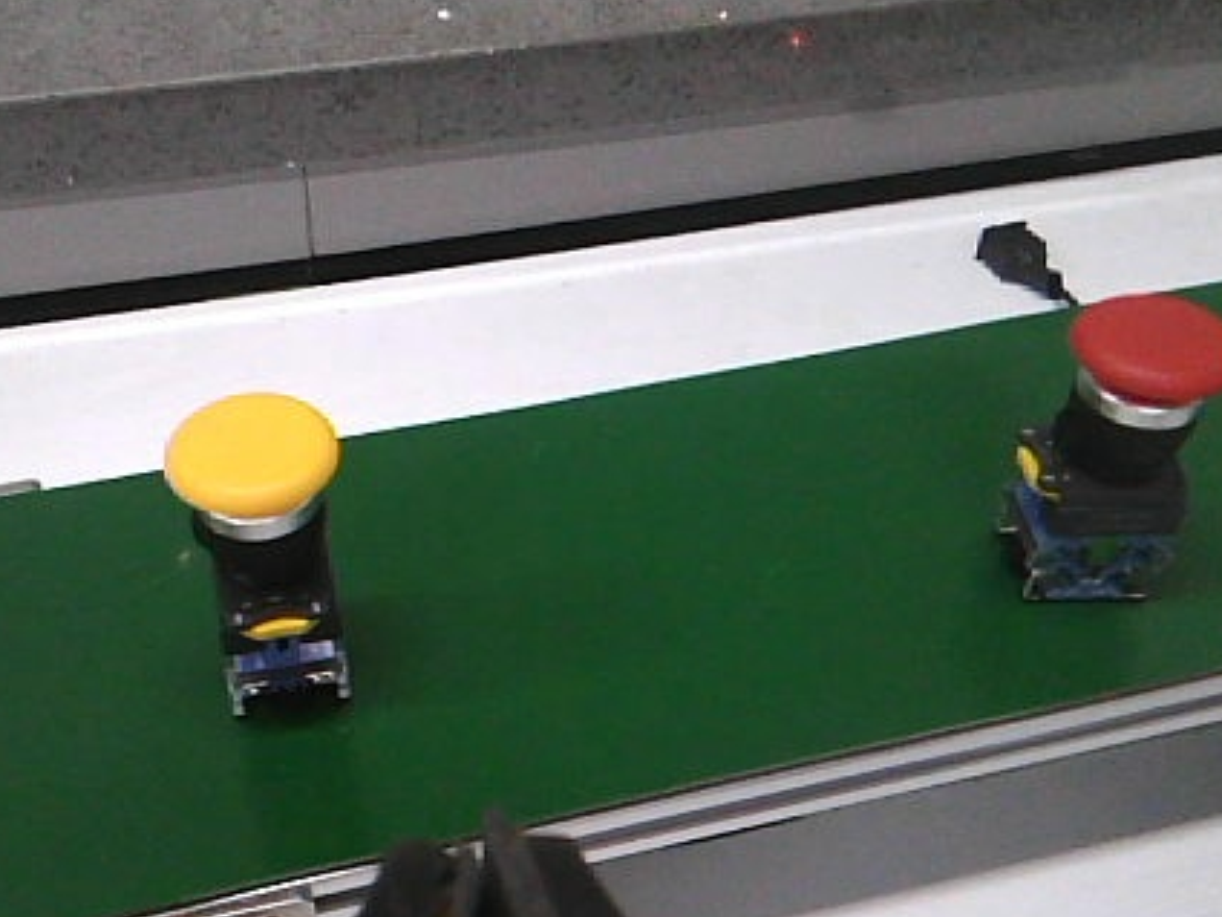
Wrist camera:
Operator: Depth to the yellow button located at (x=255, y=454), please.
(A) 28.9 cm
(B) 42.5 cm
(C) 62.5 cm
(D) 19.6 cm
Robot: A
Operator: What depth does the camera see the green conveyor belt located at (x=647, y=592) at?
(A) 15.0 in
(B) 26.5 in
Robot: A
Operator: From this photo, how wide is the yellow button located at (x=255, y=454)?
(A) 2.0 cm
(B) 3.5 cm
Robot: B
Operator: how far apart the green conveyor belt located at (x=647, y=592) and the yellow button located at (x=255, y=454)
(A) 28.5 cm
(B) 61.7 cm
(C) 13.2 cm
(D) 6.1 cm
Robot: C
